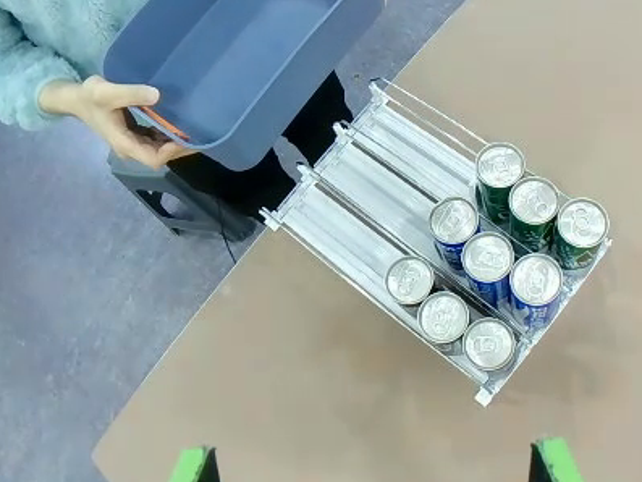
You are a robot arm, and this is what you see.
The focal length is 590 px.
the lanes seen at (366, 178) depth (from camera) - 76.9 centimeters.
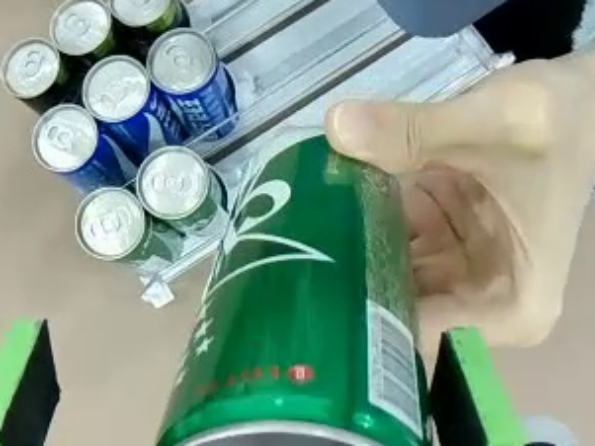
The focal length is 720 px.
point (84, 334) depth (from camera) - 62.0 centimeters.
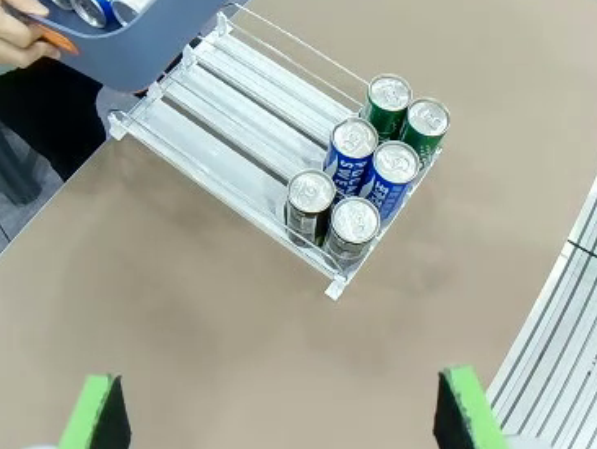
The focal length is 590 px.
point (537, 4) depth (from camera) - 92.6 centimeters.
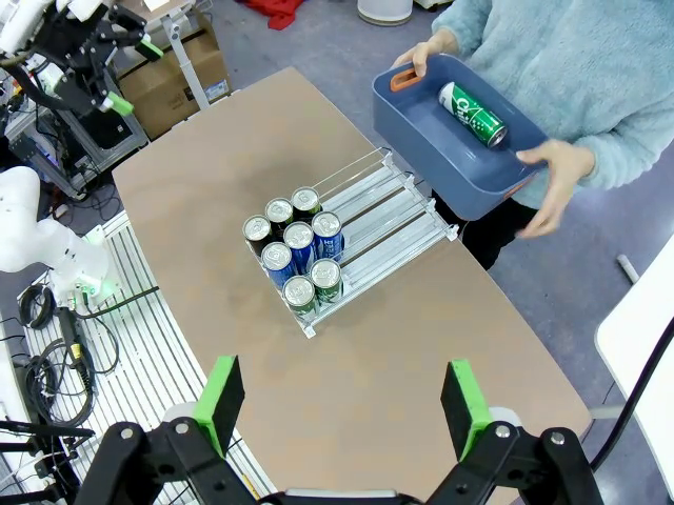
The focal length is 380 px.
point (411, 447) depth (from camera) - 64.4 centimeters.
